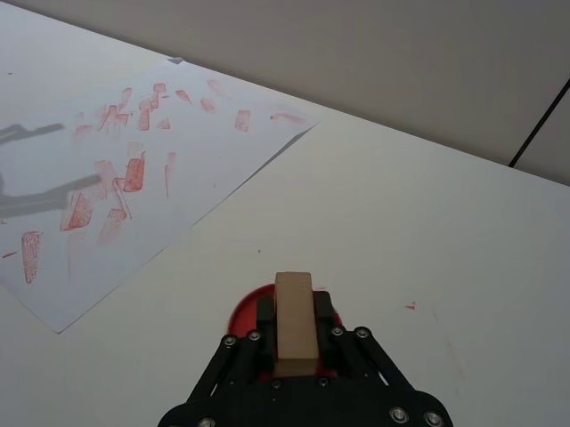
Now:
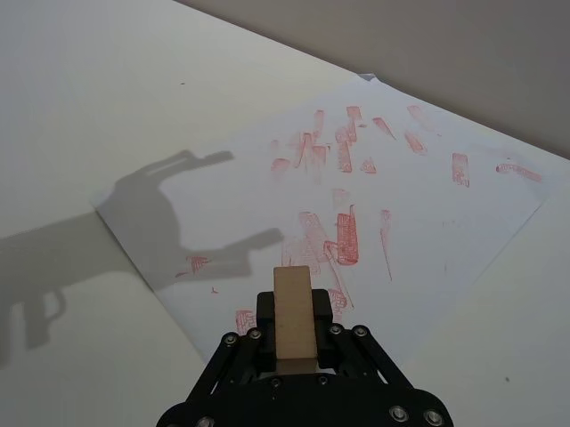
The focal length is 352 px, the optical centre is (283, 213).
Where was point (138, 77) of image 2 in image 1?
out of view
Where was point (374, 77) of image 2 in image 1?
[182, 61]
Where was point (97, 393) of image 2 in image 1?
out of view
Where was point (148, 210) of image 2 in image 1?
out of view
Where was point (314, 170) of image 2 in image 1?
[115, 131]
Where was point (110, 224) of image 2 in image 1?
out of view
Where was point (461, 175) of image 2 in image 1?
[243, 125]
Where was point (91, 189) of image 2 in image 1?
out of view
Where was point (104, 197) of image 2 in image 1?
out of view
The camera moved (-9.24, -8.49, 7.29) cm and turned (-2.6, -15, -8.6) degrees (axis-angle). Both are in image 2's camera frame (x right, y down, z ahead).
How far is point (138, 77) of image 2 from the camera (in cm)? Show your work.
In image 1: out of view, so can't triangulate
Depth ≈ 42.4 cm
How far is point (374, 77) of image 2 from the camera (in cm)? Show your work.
In image 1: (182, 61)
Lens distortion: small
With the camera's turn undone = (182, 61) rotated by (2.6, 15, 8.6) degrees = (300, 40)
Disparity in x = 300 - 374 = -74 px
Pixels from centre = 300 - 283 = 17 px
Depth = (focal length * move right - pixels from centre * move ahead) / disparity = (352 * (-9.24) - 17 * 7.29) / (-74) = (-3252.48 - 123.93) / (-74) = -3376.41 / (-74) = 45.6 cm
